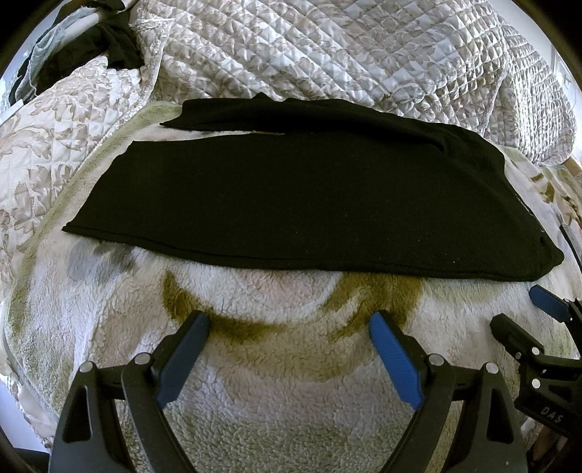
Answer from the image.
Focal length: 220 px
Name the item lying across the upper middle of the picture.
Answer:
folded black cloth or garment
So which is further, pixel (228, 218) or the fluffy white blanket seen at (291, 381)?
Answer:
pixel (228, 218)
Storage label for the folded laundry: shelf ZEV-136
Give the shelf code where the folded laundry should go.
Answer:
ZEV-136
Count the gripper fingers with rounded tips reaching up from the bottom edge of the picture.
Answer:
There are two gripper fingers.
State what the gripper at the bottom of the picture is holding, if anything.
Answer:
nothing
